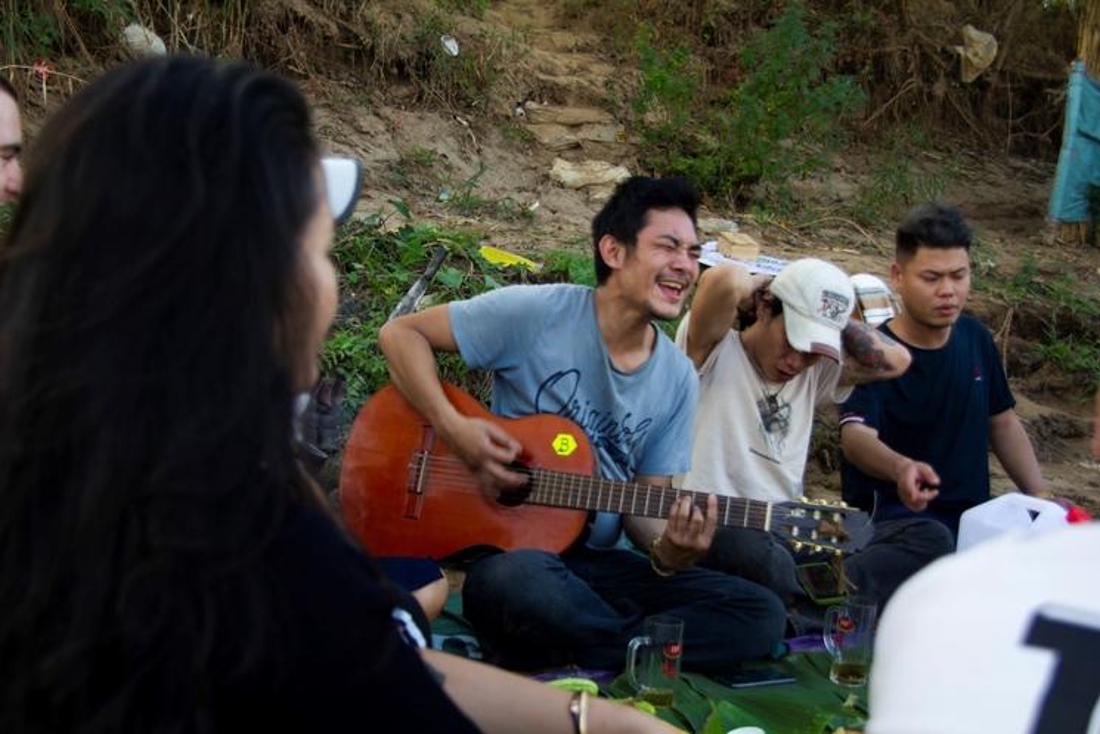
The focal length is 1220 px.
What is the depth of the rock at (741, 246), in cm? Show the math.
Edge pixels: (718, 244), (760, 247)
Actual size ≈ 23.5 cm
Size in the image = √((760 − 718)² + (247 − 244)²) = 42 px
Distance from the camera = focal length × actual size / size in the image = 1220 × 23.5 / 42 = 682.6 cm
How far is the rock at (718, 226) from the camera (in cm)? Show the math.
Edge pixels: (697, 225), (737, 225)
Actual size ≈ 25.8 cm
Size in the image = 737 − 697 = 40 px
Distance from the camera = focal length × actual size / size in the image = 1220 × 25.8 / 40 = 786.9 cm
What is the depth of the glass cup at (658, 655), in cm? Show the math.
Edge pixels: (664, 615), (654, 705)
Actual size ≈ 24.1 cm
Size in the image = √((664 − 654)² + (705 − 615)²) = 91 px
Distance from the camera = focal length × actual size / size in the image = 1220 × 24.1 / 91 = 323.1 cm
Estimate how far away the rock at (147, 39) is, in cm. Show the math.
Edge pixels: (122, 41), (164, 41)
Actual size ≈ 23.5 cm
Size in the image = 164 − 122 = 42 px
Distance from the camera = focal length × actual size / size in the image = 1220 × 23.5 / 42 = 682.6 cm
